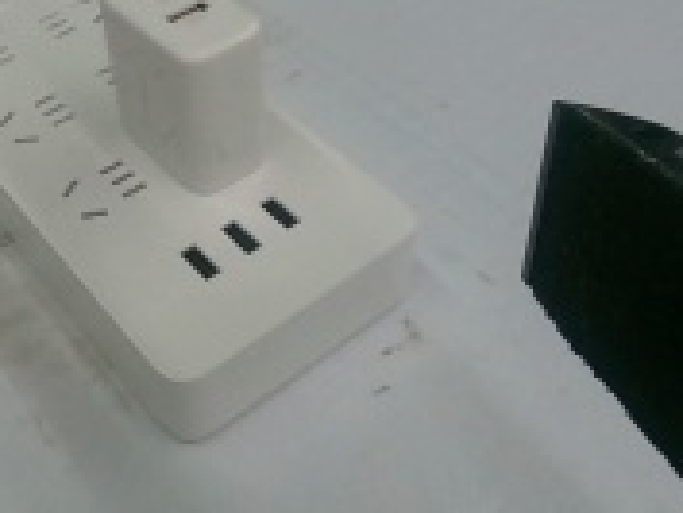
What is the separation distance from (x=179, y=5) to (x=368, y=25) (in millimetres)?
143

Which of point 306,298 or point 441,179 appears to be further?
point 441,179

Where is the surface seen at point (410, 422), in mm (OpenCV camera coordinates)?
(17, 43, 232)

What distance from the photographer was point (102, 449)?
21.9 centimetres

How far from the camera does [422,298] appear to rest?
0.849 ft

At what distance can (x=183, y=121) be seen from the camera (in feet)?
0.732

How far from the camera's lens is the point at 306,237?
0.232 metres

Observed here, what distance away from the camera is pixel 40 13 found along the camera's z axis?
0.296 metres

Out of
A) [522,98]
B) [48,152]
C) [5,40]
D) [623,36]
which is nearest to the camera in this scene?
[48,152]

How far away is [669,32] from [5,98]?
9.97 inches

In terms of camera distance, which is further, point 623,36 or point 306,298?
point 623,36

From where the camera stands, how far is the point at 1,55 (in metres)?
0.279

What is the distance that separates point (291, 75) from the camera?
0.324 meters

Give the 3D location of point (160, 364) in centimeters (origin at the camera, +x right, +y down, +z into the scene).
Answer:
(-4.5, 2.7, 20.3)

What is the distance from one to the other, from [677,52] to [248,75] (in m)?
0.194

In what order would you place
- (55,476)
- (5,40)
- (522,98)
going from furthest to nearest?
(522,98), (5,40), (55,476)

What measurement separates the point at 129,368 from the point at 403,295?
8.4 centimetres

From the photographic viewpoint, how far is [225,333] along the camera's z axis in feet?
0.688

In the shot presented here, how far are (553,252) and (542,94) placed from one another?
0.220 m

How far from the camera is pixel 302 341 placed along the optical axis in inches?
8.87

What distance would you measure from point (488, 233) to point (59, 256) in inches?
5.24

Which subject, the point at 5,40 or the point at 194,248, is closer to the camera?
the point at 194,248

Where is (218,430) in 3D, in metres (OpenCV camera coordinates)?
(-0.033, 0.046, 0.225)
